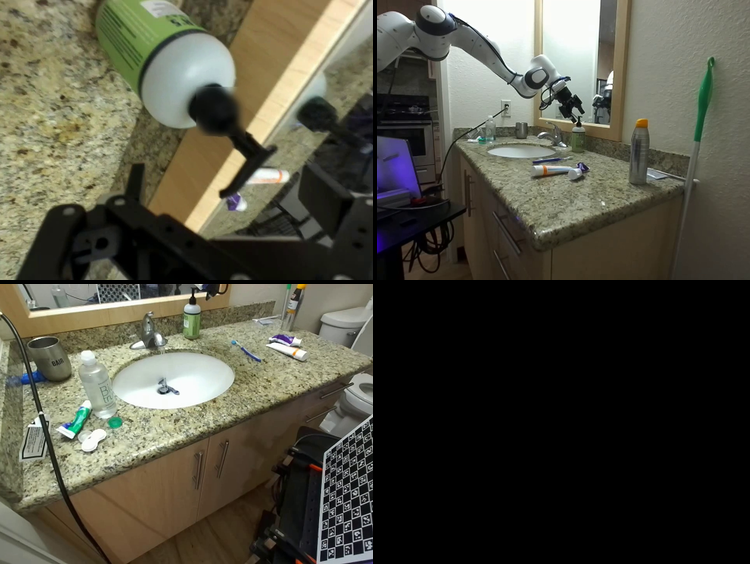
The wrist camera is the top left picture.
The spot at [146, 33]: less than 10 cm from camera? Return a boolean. false
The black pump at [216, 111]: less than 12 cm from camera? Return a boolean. false
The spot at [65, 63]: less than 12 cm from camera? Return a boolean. false
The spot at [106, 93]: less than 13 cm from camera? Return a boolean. false
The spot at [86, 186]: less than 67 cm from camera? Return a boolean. true
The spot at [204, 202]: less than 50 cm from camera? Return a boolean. true
